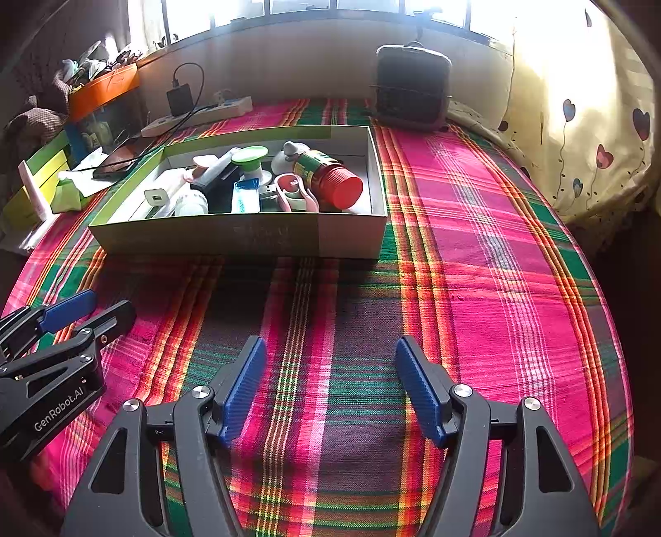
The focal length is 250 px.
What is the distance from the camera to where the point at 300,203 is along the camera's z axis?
177 millimetres

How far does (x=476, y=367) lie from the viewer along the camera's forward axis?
11.4 cm

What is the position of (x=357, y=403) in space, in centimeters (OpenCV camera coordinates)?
(1.3, 5.9, 10.7)

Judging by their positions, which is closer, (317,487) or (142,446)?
(142,446)

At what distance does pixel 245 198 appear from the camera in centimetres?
17.5

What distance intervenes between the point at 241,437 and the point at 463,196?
0.253m

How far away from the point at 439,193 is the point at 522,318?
5.32 inches

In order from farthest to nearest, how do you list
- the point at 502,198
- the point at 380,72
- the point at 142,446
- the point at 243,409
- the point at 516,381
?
the point at 380,72 > the point at 502,198 > the point at 516,381 > the point at 243,409 > the point at 142,446

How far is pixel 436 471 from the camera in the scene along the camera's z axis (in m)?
0.083

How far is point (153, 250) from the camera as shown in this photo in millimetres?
163

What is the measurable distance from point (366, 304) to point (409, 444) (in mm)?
78

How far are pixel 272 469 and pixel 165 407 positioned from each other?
55 mm

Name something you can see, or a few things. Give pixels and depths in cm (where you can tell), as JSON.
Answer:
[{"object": "red-capped bottle", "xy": [331, 180], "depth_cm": 16.8}, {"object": "shallow green cardboard box", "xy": [231, 240], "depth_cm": 15.0}, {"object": "black fan heater", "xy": [411, 87], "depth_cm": 27.0}, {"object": "curtain", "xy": [587, 124]}]

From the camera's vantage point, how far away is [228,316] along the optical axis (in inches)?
5.36

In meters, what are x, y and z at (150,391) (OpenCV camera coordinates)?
(-0.099, 0.063, 0.104)

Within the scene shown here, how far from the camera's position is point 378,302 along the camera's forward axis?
14.1 centimetres

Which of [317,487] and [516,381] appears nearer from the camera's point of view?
[317,487]

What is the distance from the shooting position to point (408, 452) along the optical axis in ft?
0.297
